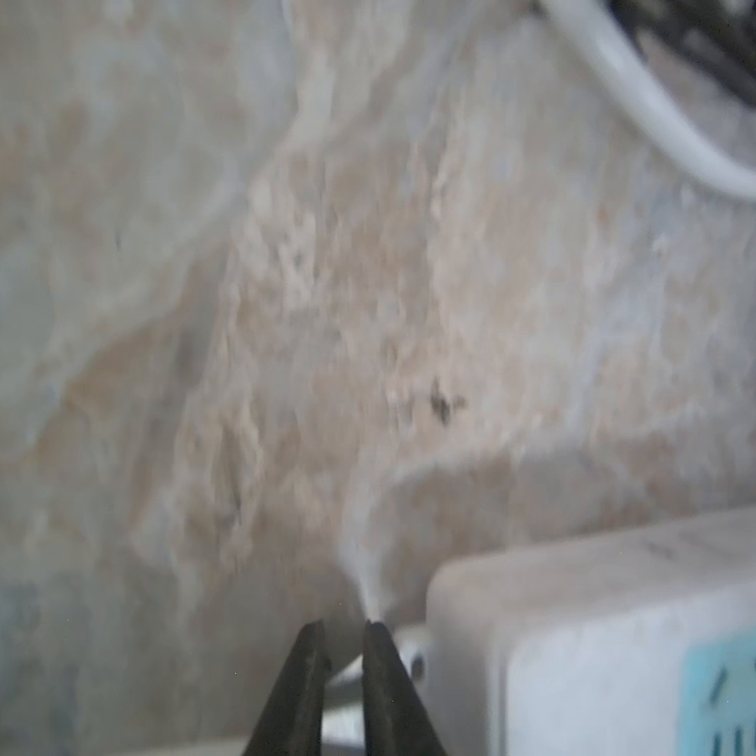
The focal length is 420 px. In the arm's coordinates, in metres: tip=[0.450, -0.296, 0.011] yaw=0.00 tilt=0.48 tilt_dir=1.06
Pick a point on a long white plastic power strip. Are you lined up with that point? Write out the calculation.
Long white plastic power strip: at (727, 634)
Where the gripper would land: (336, 633)
Error right in the picture ≈ 0.079 m
Error up in the picture ≈ 0.005 m
Picture right, in the arm's axes = (cos(yaw), sin(yaw)) = (cos(0.00), sin(0.00)) = (1.000, 0.000)
Picture up, in the arm's axes = (-sin(yaw), cos(yaw)) = (0.000, 1.000)
Move = error right * picture right + error up * picture up = 0.079 * (1.000, 0.000) + 0.005 * (0.000, 1.000) = (0.079, 0.005) m
Goal = tip + move = (0.450, -0.296) + (0.079, 0.005) = (0.529, -0.291) m
Distance to move = sqrt(0.079^2 + 0.005^2) = 0.079 m
Lined up (within 0.02 m)? 0.079 >= 0.02, so no
